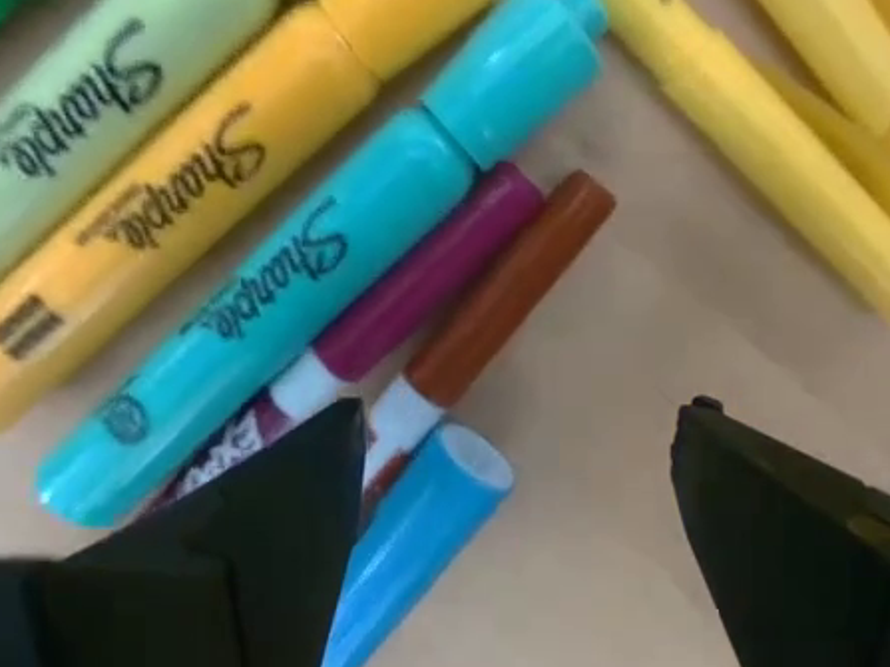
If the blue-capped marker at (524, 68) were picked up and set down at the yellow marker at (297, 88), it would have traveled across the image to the left.
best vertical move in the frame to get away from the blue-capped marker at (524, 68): down
